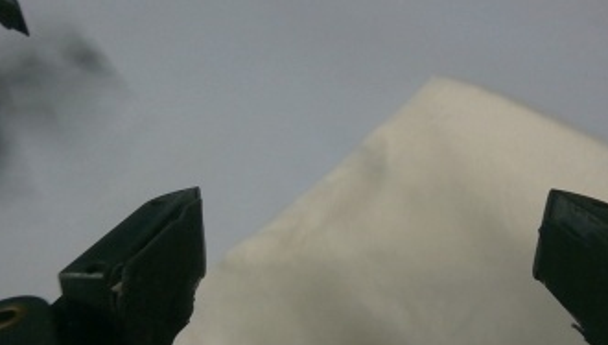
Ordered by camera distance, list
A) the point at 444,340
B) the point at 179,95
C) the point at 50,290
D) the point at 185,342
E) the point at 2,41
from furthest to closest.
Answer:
the point at 2,41, the point at 179,95, the point at 50,290, the point at 185,342, the point at 444,340

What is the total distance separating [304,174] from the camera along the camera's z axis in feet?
0.709

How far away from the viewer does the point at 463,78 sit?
237 mm

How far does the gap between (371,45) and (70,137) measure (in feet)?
0.681

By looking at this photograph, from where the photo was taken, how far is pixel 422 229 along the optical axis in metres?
0.184

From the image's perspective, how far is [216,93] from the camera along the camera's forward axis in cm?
27.1

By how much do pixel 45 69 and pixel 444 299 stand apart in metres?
0.340

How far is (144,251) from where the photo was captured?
70 mm

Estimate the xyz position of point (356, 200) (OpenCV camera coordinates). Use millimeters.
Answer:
(27, 14, 200)

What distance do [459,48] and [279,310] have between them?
0.195m

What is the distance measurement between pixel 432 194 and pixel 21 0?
0.443 m

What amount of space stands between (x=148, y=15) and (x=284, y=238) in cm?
25.9

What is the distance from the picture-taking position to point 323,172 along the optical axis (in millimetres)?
214

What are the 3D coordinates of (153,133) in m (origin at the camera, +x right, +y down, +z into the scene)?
(-0.094, -0.024, 0.259)

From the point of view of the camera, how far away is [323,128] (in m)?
0.234

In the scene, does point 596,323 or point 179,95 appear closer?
point 596,323

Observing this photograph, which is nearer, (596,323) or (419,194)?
(596,323)

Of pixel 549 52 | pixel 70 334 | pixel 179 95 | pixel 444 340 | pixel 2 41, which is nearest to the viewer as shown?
pixel 70 334

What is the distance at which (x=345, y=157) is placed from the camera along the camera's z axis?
218 mm

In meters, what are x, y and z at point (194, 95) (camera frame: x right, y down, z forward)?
(-0.073, -0.051, 0.275)

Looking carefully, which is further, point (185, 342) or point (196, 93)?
point (196, 93)

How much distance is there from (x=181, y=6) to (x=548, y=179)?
0.311 meters

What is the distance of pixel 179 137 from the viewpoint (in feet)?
0.826
